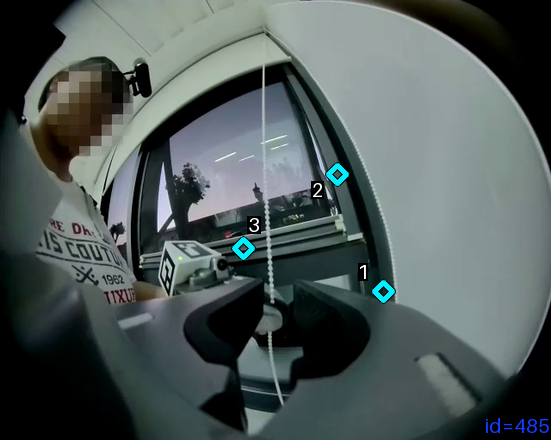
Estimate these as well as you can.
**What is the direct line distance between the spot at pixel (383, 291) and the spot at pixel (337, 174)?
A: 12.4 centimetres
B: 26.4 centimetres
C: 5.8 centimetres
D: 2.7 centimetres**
B

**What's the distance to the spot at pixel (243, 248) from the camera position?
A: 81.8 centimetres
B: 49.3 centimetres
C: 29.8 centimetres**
C

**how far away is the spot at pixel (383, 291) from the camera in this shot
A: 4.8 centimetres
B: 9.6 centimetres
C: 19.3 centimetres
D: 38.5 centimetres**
C

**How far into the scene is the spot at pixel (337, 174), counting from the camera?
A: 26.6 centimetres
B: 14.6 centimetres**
A

